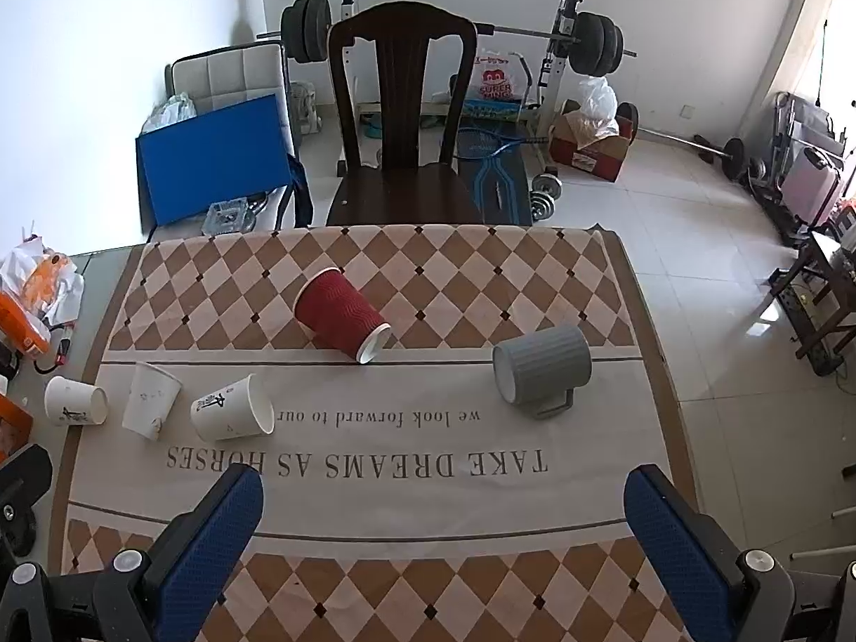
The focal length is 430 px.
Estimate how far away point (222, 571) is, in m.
0.084
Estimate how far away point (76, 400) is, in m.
0.444
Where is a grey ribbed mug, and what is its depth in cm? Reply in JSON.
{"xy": [538, 368], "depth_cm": 49.8}
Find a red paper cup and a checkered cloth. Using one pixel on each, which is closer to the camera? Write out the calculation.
Red paper cup: pixel (331, 308), depth ≈ 53.1 cm
Checkered cloth: pixel (472, 286), depth ≈ 65.4 cm
Depths: 53.1 < 65.4
Closer: red paper cup
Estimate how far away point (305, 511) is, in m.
0.463
